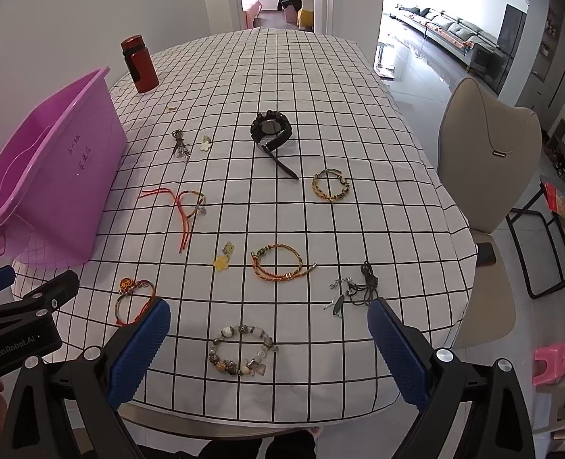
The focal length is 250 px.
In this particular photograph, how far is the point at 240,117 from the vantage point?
0.457 meters

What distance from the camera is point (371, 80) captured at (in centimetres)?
55.8

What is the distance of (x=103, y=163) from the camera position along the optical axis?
0.338 metres

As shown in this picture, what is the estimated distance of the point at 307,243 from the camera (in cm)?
31.6

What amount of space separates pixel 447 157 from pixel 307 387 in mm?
548

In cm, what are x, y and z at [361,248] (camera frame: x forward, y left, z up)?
(31.2, -10.3, -2.4)

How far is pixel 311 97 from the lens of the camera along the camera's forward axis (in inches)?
19.44

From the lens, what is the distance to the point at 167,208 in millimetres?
347

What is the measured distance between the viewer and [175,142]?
0.429 m

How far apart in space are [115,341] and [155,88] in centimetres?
75.1

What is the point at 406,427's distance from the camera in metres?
0.759

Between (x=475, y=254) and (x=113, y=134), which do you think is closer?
(x=475, y=254)

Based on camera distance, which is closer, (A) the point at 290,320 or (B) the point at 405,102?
(A) the point at 290,320

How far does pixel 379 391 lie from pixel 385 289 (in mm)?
125

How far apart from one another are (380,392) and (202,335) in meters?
0.217

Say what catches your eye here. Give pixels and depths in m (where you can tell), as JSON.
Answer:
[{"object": "black watch", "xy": [272, 129], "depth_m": 0.405}, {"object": "red bottle", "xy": [140, 63], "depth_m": 0.491}, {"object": "beaded bracelet", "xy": [242, 351]}, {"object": "beige chair", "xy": [486, 173]}, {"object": "white flower charm", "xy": [205, 144], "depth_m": 0.410}, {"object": "red string bracelet", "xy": [183, 204]}]

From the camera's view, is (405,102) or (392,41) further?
(392,41)

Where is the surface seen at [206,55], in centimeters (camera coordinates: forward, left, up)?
(68.4, 25.7, 61.8)
